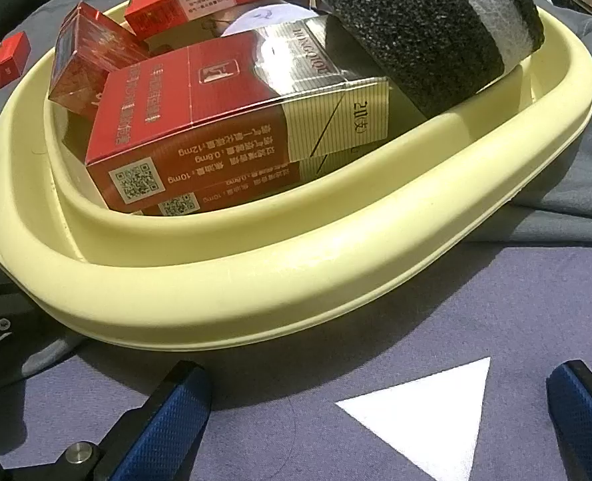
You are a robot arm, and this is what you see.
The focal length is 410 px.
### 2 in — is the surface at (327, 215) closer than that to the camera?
No.

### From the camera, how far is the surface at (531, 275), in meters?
0.149 m.

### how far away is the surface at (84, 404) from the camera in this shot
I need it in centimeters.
12.6 cm.

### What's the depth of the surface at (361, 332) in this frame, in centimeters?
14.0 cm.

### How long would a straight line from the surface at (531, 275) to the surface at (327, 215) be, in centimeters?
9.6 cm.

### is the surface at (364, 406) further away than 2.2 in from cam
Yes.

